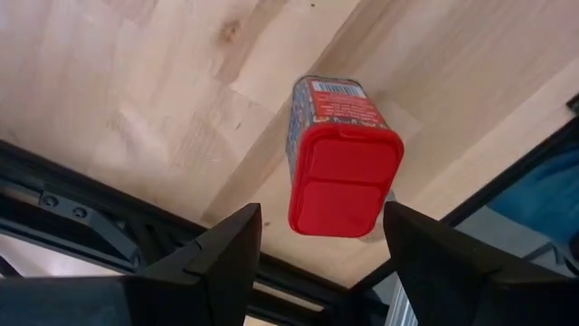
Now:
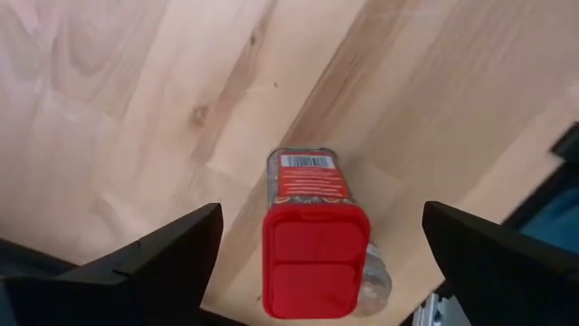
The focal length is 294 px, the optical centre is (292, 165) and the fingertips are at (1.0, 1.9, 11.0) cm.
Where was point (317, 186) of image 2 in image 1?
[353, 111]
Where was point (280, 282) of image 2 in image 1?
[310, 199]
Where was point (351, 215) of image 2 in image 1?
[388, 138]
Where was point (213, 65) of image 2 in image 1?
out of view
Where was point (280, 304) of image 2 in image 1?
[305, 220]
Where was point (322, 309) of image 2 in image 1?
[345, 227]
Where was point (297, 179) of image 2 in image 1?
[332, 103]
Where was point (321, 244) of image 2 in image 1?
[356, 164]
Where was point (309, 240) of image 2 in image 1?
[345, 159]
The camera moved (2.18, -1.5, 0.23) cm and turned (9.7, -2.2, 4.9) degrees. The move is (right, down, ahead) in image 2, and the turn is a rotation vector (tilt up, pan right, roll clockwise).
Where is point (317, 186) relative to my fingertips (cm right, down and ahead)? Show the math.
Match in image 1: (353, 111)
Lens distortion: small
With the camera's turn undone = (353, 111) rotated by (-9.7, 2.2, -4.9) degrees = (361, 156)
Disparity in x = 361 - 317 = 44 px
Pixels from centre = 361 - 292 = 69 px
Depth = (focal length * move right - pixels from centre * move ahead) / disparity = (294 * 2.18 - 69 * 0.23) / 44 = (640.92 - 15.87) / 44 = 625.05 / 44 = 14.2 cm
Right of the camera = (x - centre x) * depth / focal length = (317 - 292) * 14.2 / 294 = 1.2 cm
Down from the camera = (y - centre y) * depth / focal length = (186 - 165) * 14.2 / 294 = 1.0 cm
From the fingertips = (right, down, depth) - fingertips = (1.2, 1.0, 14.2) - (1.0, 1.9, 11.0) = (0.2, -0.9, 3.2) cm
Would closing now pinch that exact spot? no
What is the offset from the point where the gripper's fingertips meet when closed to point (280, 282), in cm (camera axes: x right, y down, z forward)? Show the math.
Match in image 1: (310, 199)
Lens distortion: small
With the camera's turn undone = (310, 199) rotated by (-9.7, 2.2, -4.9) degrees = (327, 249)
Disparity in x = 327 - 280 = 47 px
Pixels from centre = 327 - 292 = 35 px
Depth = (focal length * move right - pixels from centre * move ahead) / disparity = (294 * 2.18 - 35 * 0.23) / 47 = (640.92 - 8.05) / 47 = 632.87 / 47 = 13.5 cm
Right of the camera = (x - centre x) * depth / focal length = (280 - 292) * 13.5 / 294 = -0.6 cm
Down from the camera = (y - centre y) * depth / focal length = (282 - 165) * 13.5 / 294 = 5.4 cm
From the fingertips = (right, down, depth) - fingertips = (-0.6, 5.4, 13.5) - (1.0, 1.9, 11.0) = (-1.6, 3.5, 2.5) cm
Would closing now pinch that exact spot? no
